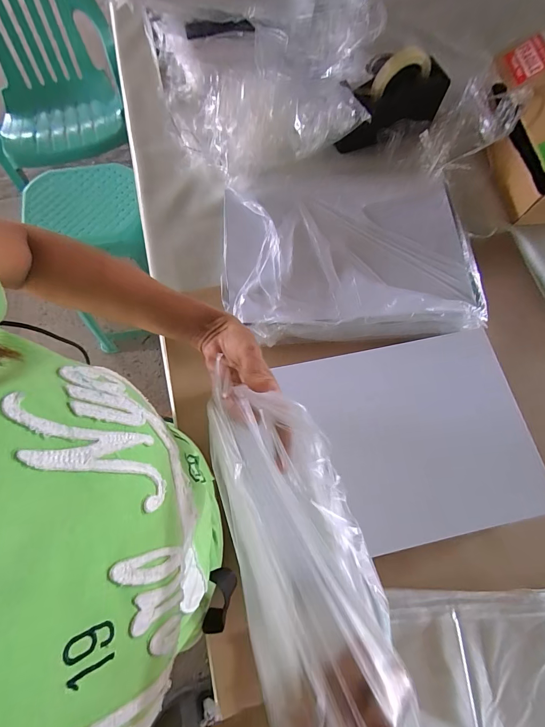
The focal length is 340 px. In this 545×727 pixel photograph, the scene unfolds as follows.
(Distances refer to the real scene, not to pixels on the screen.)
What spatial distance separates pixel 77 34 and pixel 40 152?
0.550 metres

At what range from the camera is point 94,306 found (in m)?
0.341

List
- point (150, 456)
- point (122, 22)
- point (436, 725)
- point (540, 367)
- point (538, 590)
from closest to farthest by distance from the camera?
point (150, 456) → point (436, 725) → point (538, 590) → point (540, 367) → point (122, 22)

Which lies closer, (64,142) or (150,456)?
(150,456)

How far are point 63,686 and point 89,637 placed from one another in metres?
0.018

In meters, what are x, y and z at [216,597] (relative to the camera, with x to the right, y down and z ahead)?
(-0.067, 0.280, 0.405)

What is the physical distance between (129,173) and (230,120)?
1.792 feet

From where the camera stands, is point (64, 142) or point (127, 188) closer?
point (127, 188)

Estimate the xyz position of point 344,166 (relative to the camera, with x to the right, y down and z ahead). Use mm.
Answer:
(130, -356, 612)

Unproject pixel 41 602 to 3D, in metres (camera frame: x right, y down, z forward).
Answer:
(-0.105, 0.108, 0.153)

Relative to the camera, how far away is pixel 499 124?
0.566m

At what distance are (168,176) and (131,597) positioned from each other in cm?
66.0

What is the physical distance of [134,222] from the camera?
0.931 meters

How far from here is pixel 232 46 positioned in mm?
579

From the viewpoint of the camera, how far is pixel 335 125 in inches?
21.06

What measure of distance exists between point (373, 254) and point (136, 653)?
0.547 m

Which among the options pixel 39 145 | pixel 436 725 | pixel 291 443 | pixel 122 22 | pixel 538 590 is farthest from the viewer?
pixel 39 145

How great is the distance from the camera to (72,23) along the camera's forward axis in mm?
1427

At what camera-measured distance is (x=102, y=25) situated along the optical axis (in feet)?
4.587

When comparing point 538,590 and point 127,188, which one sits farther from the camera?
point 127,188

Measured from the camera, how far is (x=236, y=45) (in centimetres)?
57.4

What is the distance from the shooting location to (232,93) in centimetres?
56.6

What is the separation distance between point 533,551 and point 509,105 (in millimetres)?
678
